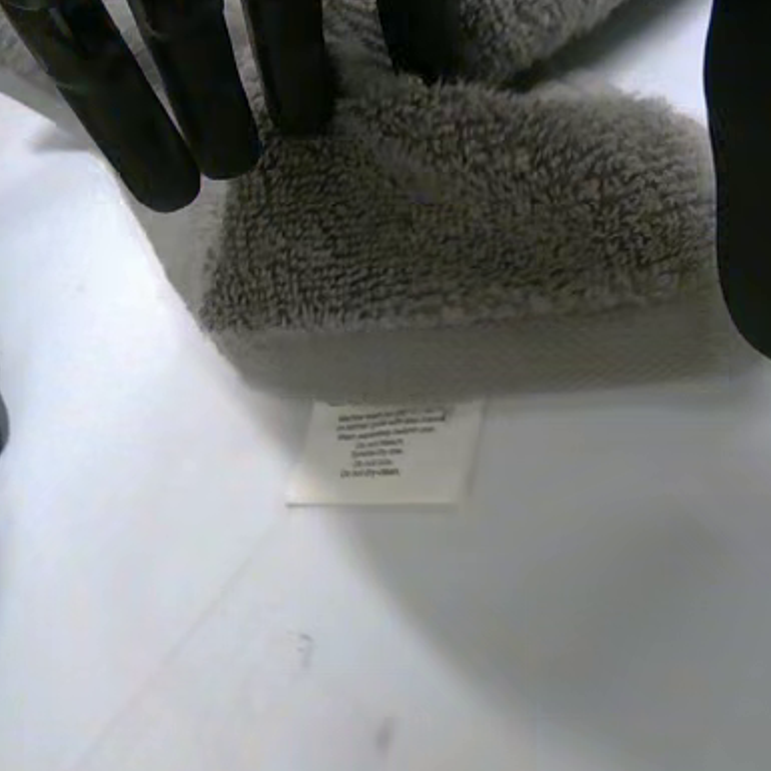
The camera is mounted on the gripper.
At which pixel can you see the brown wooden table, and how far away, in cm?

no brown wooden table in this image

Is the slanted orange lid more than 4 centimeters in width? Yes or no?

no slanted orange lid visible

